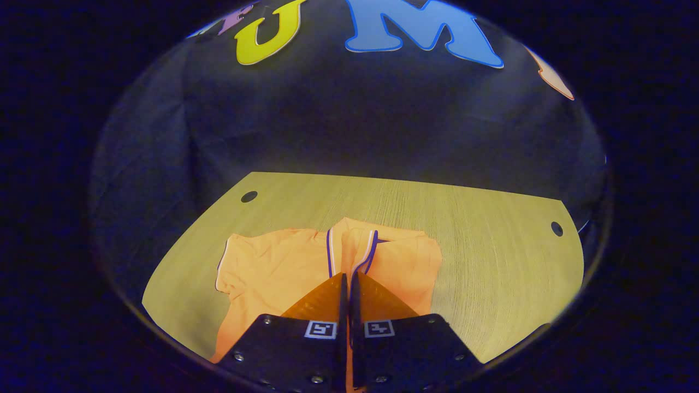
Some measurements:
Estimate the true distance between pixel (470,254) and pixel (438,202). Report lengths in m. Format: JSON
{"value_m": 0.151}

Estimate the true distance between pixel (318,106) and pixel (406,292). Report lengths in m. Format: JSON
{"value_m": 0.438}

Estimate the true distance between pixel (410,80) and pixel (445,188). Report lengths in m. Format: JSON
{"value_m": 0.287}

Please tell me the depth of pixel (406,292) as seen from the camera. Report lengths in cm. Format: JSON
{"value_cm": 17.8}

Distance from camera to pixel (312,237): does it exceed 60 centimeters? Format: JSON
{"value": false}

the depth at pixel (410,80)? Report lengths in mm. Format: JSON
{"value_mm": 253}

